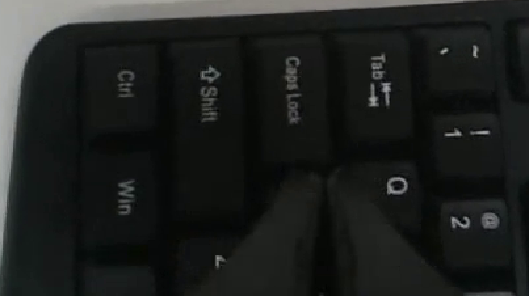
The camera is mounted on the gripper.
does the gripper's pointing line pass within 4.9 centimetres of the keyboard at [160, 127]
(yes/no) yes
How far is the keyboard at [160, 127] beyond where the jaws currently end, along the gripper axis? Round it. 3 centimetres
